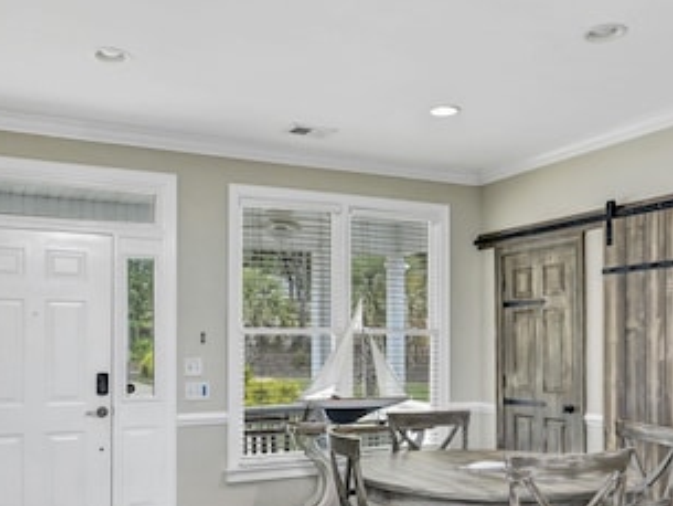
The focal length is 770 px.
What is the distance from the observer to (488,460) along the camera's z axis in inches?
155

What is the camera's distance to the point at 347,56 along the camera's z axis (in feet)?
12.0

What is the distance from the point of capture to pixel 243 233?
17.3 feet

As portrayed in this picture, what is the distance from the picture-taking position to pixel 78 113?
4.52 m

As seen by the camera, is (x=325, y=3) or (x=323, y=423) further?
(x=323, y=423)

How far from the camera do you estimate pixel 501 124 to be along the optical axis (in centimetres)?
481

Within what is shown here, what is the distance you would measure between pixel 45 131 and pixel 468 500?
3.25 meters

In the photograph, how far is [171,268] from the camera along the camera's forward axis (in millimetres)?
4898

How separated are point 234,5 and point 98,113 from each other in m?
1.76

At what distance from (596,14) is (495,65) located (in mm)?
660

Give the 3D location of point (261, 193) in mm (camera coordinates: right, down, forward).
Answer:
(-514, -399, 5269)

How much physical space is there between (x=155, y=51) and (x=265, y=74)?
1.85 ft

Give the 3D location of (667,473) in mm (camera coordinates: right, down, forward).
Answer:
(1619, 1084, 3724)

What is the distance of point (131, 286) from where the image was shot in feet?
15.8

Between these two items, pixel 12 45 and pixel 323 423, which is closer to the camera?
pixel 12 45

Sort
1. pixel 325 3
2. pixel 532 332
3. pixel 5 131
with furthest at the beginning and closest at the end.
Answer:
pixel 532 332 → pixel 5 131 → pixel 325 3

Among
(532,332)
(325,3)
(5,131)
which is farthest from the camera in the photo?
(532,332)

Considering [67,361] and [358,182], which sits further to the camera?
[358,182]

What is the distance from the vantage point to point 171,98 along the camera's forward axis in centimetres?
425

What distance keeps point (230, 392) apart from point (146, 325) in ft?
2.32

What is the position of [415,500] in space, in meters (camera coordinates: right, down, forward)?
(0.33, 1.03, 3.14)

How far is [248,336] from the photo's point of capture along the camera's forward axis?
5.23 meters

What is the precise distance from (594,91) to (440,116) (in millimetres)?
877
